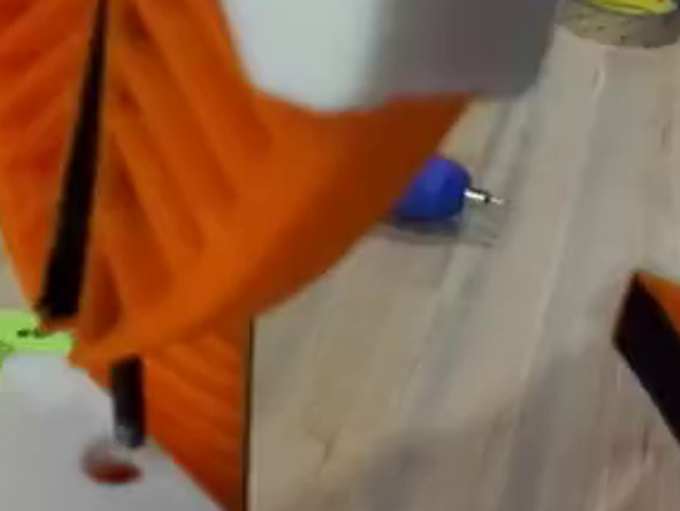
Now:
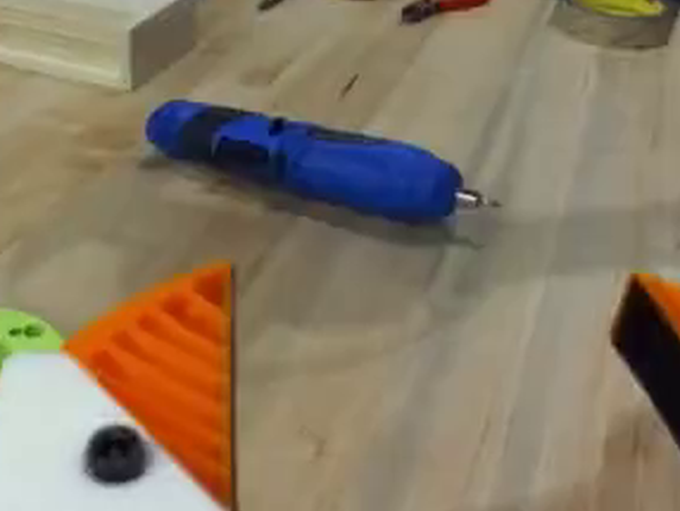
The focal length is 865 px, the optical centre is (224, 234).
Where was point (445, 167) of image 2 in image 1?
[454, 168]
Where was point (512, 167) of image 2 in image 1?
[520, 166]
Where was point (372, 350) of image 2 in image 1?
[379, 350]
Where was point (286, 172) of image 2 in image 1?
hidden
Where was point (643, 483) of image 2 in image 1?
[652, 482]
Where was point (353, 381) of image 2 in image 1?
[360, 381]
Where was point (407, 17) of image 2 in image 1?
hidden
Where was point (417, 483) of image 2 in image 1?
[425, 483]
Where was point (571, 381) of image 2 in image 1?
[580, 380]
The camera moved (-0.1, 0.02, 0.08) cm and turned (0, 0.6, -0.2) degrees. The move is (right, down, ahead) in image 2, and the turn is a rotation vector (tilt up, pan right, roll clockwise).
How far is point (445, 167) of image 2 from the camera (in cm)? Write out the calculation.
Match in image 1: (454, 168)
Lens distortion: small
With the camera's turn undone = (454, 168) rotated by (0, -0.6, 0.2) degrees = (445, 169)
Parallax in y = 169 − 167 = 2 px, too small to triangulate
Depth by eye ≈ 50.0 cm
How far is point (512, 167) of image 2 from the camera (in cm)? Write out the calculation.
Match in image 1: (520, 166)
Lens distortion: small
With the camera's turn undone = (520, 166) rotated by (0, -0.6, 0.2) degrees = (510, 167)
Parallax in x = 510 − 512 = -2 px, too small to triangulate
Depth by eye ≈ 58.9 cm
